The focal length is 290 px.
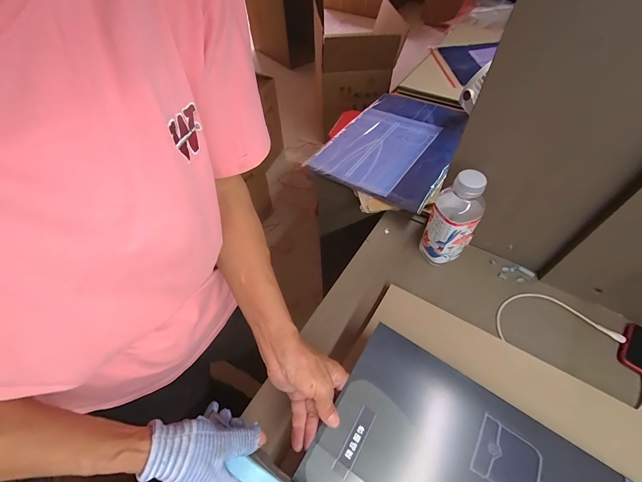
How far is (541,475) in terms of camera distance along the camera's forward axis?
1.070 feet

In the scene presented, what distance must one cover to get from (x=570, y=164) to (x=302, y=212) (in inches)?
56.71

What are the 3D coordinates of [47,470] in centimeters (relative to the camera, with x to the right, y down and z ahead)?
(-22.6, 18.9, 24.2)

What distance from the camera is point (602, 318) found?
0.457m

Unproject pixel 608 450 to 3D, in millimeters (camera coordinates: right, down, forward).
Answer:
(349, 254, 356)

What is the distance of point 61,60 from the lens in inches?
5.43

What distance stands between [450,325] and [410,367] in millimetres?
125

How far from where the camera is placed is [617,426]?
36.1cm

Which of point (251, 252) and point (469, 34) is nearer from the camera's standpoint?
point (251, 252)

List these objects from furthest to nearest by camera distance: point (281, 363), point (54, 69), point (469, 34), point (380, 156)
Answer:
point (469, 34) > point (380, 156) > point (281, 363) > point (54, 69)

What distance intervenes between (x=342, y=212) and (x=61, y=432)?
601 millimetres

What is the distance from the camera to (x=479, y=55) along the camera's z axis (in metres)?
0.970

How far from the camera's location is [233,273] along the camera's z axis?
1.138ft

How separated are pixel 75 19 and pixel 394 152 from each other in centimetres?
64.1

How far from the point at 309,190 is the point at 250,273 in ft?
4.815

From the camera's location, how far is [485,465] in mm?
330

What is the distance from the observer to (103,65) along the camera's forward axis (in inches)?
5.92

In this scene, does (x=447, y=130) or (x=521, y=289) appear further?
(x=447, y=130)

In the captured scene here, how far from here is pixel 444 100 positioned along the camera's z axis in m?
0.839

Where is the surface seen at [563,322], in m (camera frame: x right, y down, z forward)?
(0.390, 0.131, 0.471)

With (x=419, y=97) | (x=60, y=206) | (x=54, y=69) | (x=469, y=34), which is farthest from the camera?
(x=469, y=34)

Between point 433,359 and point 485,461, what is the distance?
11.5 centimetres

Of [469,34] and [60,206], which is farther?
[469,34]
